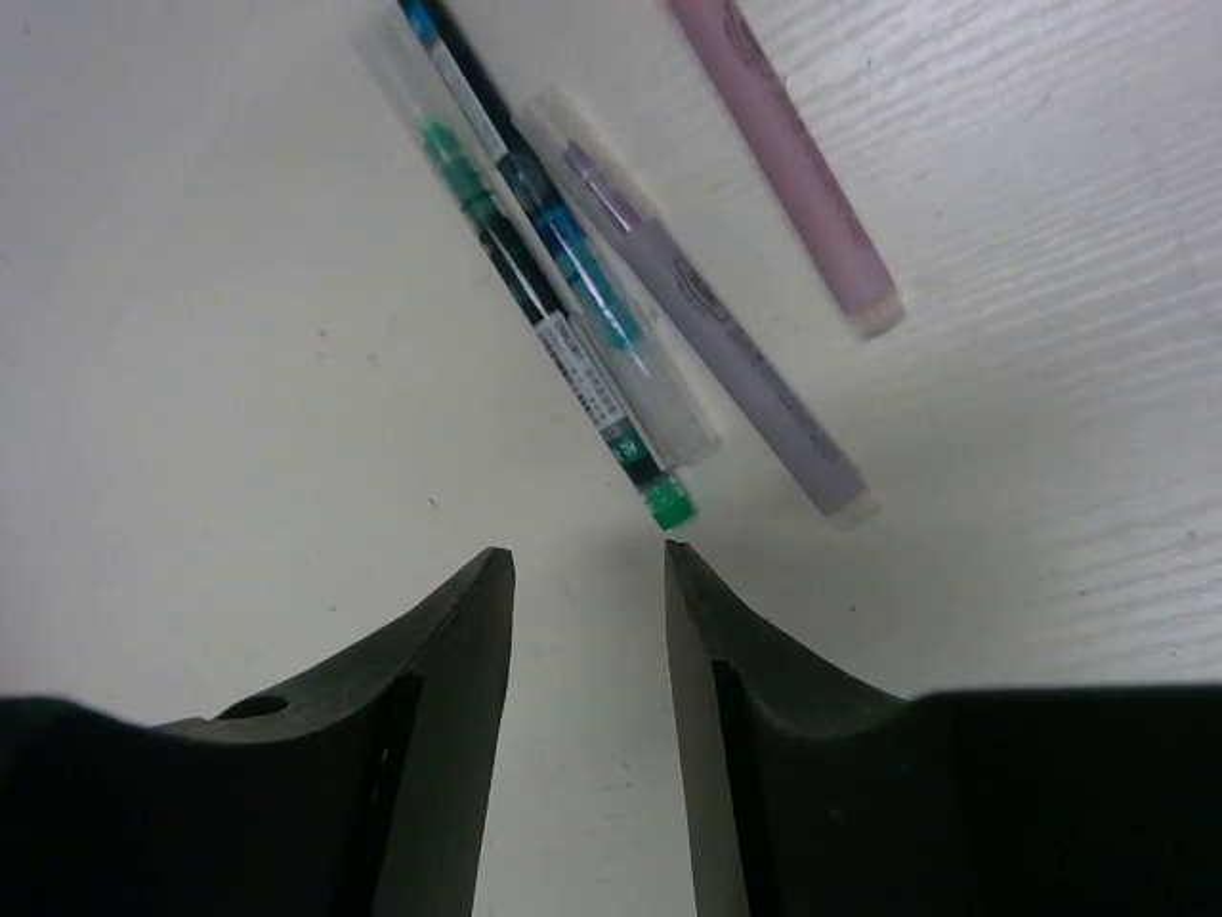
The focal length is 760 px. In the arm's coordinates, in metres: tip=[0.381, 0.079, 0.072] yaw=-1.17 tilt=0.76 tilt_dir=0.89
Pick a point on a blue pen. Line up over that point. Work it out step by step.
Blue pen: pixel (659, 400)
Going straight down, the gripper lands at: (663, 506)
Gap right in the picture ≈ -0.001 m
Gap up in the picture ≈ 0.026 m
Picture right, in the arm's axes = (cos(yaw), sin(yaw)) = (cos(-1.17), sin(-1.17)) = (0.390, -0.921)
Picture up, in the arm's axes = (-sin(yaw), cos(yaw)) = (0.921, 0.390)
Move = gap right × picture right + gap up × picture up = -0.001 × (0.390, -0.921) + 0.026 × (0.921, 0.390) = (0.024, 0.011) m
New position = tip + move = (0.381, 0.079) + (0.024, 0.011) = (0.405, 0.090) m
Length of the move = √(0.024² + 0.011²) = 0.026 m
Lined up before moving (within 0.02 m)? 0.026 ≥ 0.02, so no
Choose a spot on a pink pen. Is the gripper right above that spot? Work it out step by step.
Pink pen: pixel (791, 161)
Going straight down, the gripper lands at: (663, 506)
Gap right in the picture ≈ 0.031 m
Gap up in the picture ≈ 0.077 m
Picture right, in the arm's axes = (cos(yaw), sin(yaw)) = (cos(-1.17), sin(-1.17)) = (0.390, -0.921)
Picture up, in the arm's axes = (-sin(yaw), cos(yaw)) = (0.921, 0.390)
Move = gap right × picture right + gap up × picture up = 0.031 × (0.390, -0.921) + 0.077 × (0.921, 0.390) = (0.083, 0.001) m
New position = tip + move = (0.381, 0.079) + (0.083, 0.001) = (0.464, 0.080) m
Length of the move = √(0.083² + 0.001²) = 0.083 m
Lined up (within 0.02 m)? 0.083 ≥ 0.02, so no
